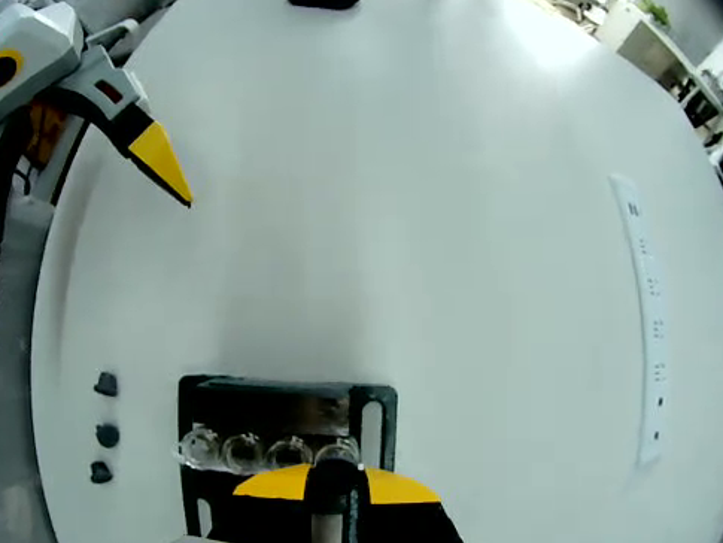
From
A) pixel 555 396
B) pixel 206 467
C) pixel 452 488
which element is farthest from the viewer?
pixel 555 396

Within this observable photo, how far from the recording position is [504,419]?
182 mm

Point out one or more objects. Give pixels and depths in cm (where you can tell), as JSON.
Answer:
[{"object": "dark vise", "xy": [199, 388], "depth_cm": 13.4}, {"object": "white power strip", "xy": [650, 324]}]

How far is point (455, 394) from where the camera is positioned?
0.185 m

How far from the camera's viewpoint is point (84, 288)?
0.604 feet

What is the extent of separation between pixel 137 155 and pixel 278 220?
106 mm

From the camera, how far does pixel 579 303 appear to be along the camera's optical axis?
0.695 feet

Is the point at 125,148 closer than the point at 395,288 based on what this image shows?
Yes

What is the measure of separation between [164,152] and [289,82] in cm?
17.1

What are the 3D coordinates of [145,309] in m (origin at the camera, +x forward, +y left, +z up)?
(0.184, 0.151, -0.022)

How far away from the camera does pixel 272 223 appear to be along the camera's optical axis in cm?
20.8

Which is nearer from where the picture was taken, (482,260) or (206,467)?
(206,467)

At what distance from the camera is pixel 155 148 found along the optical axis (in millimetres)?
125

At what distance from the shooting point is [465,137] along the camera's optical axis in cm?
24.5

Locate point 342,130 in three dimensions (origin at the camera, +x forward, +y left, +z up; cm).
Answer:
(23.6, 1.3, 11.3)

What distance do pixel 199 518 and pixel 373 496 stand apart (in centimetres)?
16.3

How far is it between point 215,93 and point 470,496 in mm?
393

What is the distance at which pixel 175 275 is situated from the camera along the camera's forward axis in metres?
0.193
